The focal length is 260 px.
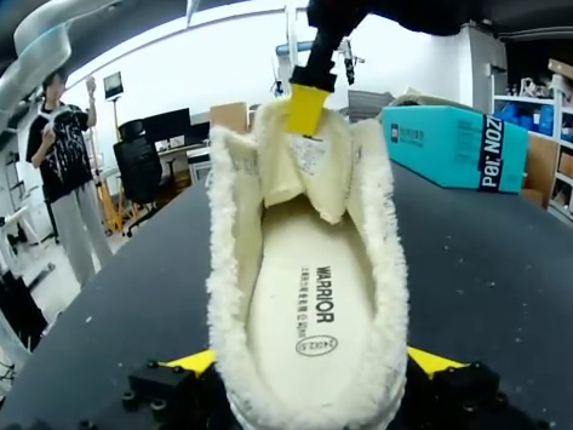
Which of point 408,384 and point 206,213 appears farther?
point 206,213

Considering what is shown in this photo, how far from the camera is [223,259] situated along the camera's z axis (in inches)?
3.59

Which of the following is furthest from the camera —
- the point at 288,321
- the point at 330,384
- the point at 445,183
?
the point at 445,183

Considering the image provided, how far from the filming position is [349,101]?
9.302 feet

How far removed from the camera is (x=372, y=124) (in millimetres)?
117

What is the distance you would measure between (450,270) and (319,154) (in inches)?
5.25

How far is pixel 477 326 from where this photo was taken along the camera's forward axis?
10.9cm

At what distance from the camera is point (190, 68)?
286.4 centimetres

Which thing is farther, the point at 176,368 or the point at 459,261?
the point at 459,261

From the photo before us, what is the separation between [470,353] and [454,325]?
23 millimetres

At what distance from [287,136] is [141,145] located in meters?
2.484

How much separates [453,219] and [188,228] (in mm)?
317

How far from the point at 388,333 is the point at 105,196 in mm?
3297

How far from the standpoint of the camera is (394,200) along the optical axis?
1.059 ft

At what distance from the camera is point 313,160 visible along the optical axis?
0.492 feet

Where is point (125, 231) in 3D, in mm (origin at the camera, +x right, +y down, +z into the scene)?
(-1870, 119, 2518)

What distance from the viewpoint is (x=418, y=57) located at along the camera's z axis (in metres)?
2.826

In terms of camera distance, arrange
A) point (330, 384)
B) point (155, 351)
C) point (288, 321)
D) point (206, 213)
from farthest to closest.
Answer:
point (206, 213) → point (155, 351) → point (288, 321) → point (330, 384)

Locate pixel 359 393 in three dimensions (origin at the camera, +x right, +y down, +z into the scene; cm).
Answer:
(1.8, 4.6, 5.2)

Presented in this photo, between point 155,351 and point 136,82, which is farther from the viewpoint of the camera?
point 136,82

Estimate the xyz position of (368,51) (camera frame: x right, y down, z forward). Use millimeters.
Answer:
(1041, -2325, 2870)

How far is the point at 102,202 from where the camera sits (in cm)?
248.5
